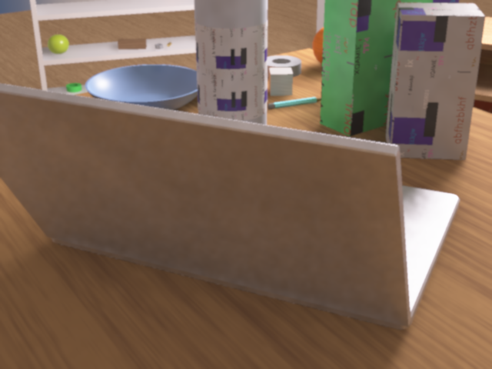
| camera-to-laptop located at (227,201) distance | 52.0 cm |
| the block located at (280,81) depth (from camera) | 109.1 cm |
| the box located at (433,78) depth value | 84.2 cm |
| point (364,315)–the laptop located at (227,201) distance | 16.0 cm |
